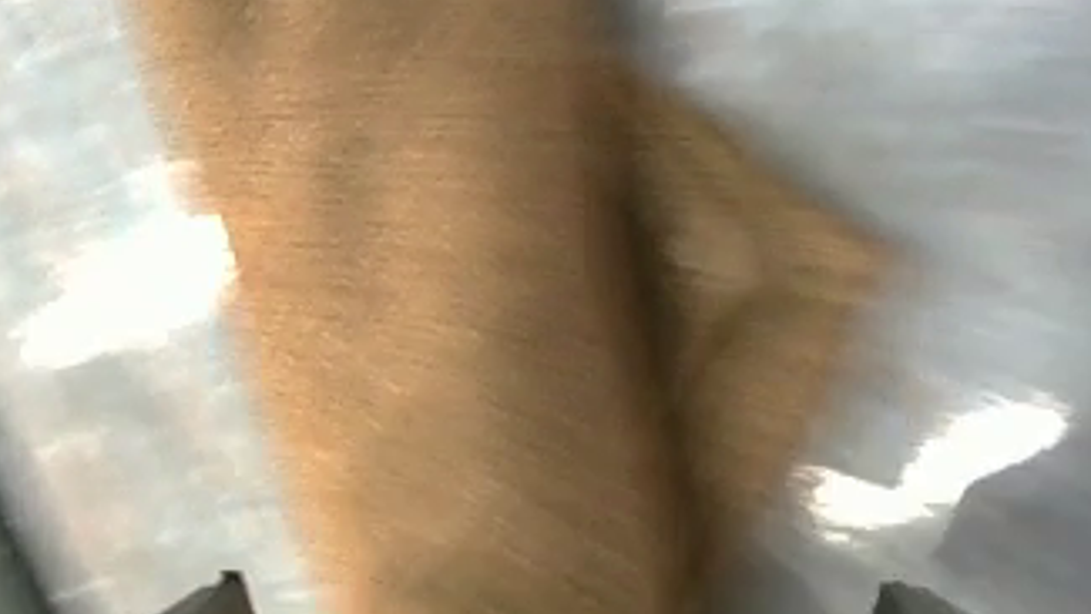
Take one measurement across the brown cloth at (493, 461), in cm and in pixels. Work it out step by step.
Physical span ~ 7.0 cm
Edges: (301, 522), (840, 354)
Span in the image = sqrt((840 - 301)**2 + (522 - 354)**2) = 565 px
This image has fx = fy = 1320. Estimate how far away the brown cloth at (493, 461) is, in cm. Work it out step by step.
Depth = focal length * physical span / span in the image = 1320 * 7.0 / 565 = 16.4 cm
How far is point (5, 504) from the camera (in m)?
0.264
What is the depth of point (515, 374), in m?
0.153
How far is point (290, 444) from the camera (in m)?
0.163
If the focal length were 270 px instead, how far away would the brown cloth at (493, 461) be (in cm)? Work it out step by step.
Depth = focal length * physical span / span in the image = 270 * 7.0 / 565 = 3.3 cm
